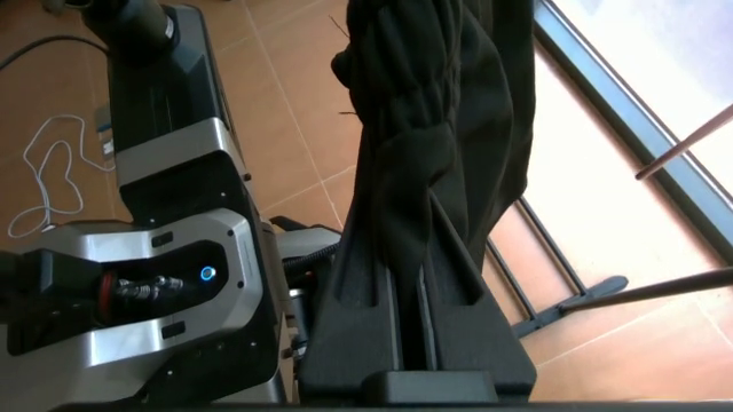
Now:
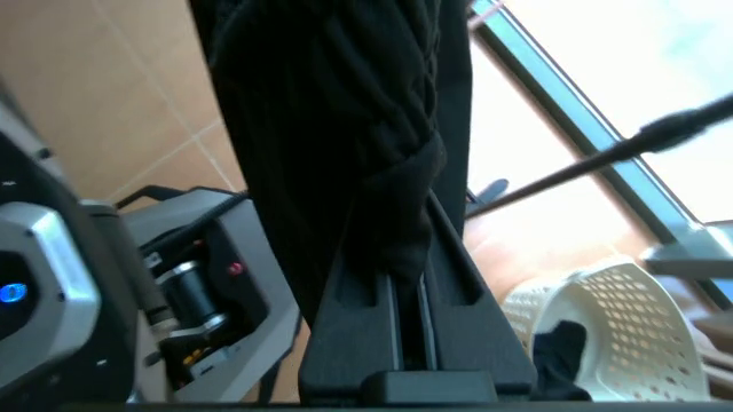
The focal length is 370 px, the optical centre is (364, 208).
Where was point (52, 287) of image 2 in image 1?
[236, 275]
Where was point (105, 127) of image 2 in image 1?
[255, 162]
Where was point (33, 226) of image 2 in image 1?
[234, 228]
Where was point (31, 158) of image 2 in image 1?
[241, 179]
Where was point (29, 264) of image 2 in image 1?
[226, 255]
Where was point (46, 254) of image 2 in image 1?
[237, 250]
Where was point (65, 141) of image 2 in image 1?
hidden
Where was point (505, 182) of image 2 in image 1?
[624, 280]
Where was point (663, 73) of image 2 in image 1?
out of view
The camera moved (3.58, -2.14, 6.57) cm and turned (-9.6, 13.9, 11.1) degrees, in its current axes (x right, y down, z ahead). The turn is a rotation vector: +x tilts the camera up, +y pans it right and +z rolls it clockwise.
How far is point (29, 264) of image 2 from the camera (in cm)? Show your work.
Match in image 1: (226, 255)
Lens distortion: small
With the camera's turn undone = (226, 255) rotated by (9.6, -13.9, -11.1) degrees = (122, 233)
Parallax in x = 122 - 29 = 93 px
Pixels from centre = 122 - 364 = -242 px
Depth = (focal length · move right - pixels from centre · move ahead) / parallax = (370 · 3.58 - (-242) · 6.57) / 93 = (1324.6 - (-1589.94)) / 93 = 2914.54 / 93 = 31.3 cm
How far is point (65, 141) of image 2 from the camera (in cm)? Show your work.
Match in image 1: hidden, so can't triangulate
Estimated depth ≈ 112.8 cm
